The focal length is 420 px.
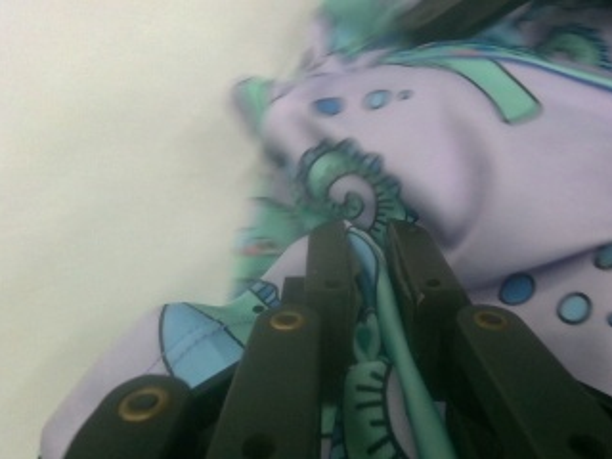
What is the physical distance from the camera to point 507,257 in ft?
0.324

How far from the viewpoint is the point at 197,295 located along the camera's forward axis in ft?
0.443

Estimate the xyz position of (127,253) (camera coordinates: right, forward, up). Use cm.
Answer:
(-5.9, 13.9, -0.8)

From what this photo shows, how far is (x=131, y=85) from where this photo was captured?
164 millimetres

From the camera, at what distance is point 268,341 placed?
66 millimetres

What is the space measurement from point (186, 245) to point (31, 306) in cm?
5.0

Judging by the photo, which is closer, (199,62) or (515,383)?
(515,383)

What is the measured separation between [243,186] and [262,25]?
0.078 m

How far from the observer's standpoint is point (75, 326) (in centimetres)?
13.0

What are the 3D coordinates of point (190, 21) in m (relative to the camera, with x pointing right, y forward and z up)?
(-0.049, 0.177, 0.088)

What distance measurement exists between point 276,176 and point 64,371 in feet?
0.295

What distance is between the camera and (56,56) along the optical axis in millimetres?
167

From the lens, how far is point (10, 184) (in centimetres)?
14.6

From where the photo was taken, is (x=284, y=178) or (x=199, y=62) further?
(x=199, y=62)

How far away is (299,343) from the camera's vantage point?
65mm

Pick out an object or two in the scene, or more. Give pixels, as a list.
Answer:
- cloth (492, 173)

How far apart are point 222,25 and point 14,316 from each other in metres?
0.134

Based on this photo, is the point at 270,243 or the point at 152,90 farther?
the point at 152,90
